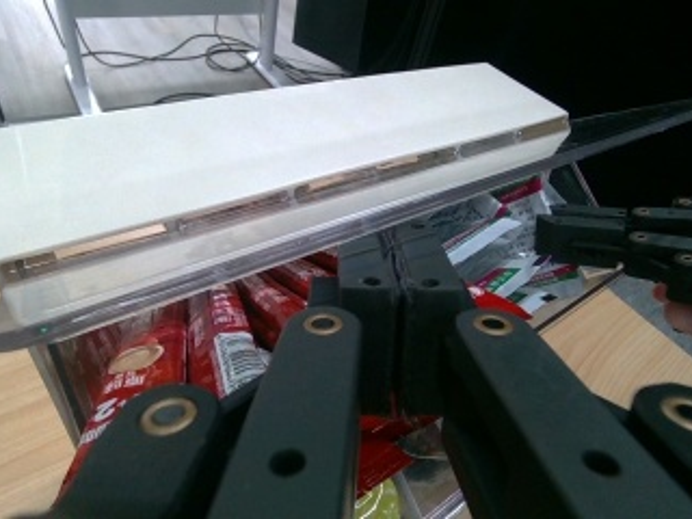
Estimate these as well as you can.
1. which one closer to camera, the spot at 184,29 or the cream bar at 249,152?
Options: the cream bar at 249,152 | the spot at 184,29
the cream bar at 249,152
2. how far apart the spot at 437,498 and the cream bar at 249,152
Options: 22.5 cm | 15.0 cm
22.5 cm
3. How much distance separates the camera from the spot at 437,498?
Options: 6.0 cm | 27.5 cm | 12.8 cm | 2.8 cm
27.5 cm
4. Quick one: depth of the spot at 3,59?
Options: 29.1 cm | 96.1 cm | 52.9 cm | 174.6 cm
174.6 cm
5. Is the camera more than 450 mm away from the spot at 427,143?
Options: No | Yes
No
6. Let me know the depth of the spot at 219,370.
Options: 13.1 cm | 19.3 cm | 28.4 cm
13.1 cm
